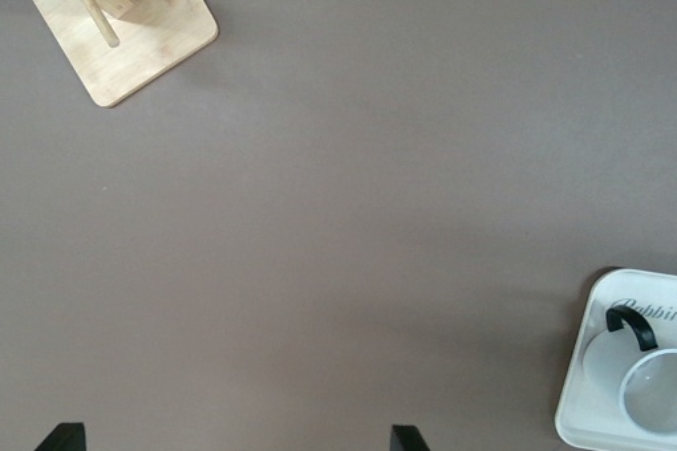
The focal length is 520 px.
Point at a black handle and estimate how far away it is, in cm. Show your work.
Location: (617, 313)
Edge pixels: (607, 311), (656, 342)
Span in pixels = √((656 − 607)² + (342 − 311)²) = 58 px
Physical span ≈ 5.7 cm
Distance = focal length × physical span / span in pixels = 520 × 5.7 / 58 = 51.1 cm
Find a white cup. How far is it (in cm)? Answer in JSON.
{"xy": [647, 378], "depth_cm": 58.8}
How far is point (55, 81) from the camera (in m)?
0.585
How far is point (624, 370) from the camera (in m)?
0.517
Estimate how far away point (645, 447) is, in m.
0.609
